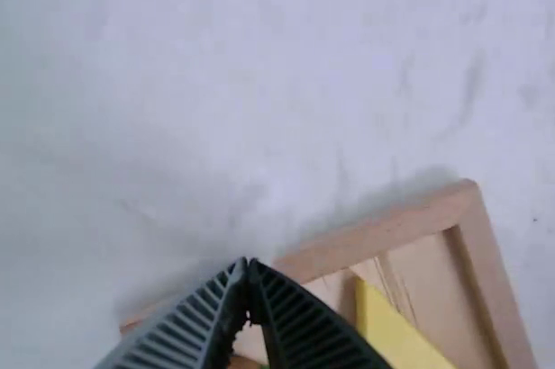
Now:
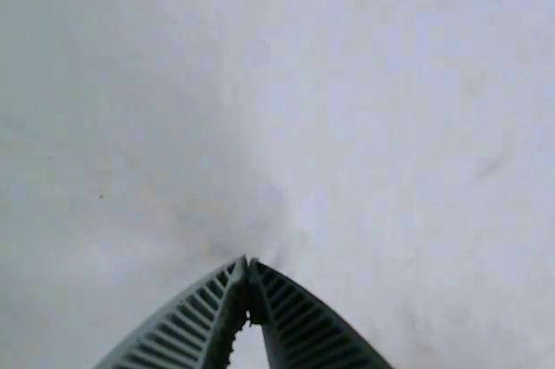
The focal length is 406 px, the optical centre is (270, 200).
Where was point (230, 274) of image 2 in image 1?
on the gripper
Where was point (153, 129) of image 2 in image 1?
out of view
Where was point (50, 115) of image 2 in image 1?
out of view
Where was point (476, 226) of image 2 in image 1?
[130, 83]
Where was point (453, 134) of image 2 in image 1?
[56, 6]
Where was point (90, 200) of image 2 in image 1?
out of view
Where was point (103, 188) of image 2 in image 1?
out of view
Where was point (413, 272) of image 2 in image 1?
[102, 153]
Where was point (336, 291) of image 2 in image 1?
[47, 201]
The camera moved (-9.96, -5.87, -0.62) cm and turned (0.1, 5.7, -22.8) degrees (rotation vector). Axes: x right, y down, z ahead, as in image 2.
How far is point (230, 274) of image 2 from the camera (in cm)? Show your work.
Match in image 1: it moves with the camera, so can't triangulate
Depth by eye ~ 11.5 cm
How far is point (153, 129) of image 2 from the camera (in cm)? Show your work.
Match in image 1: out of view, so can't triangulate
Depth by eye ~ 11.8 cm
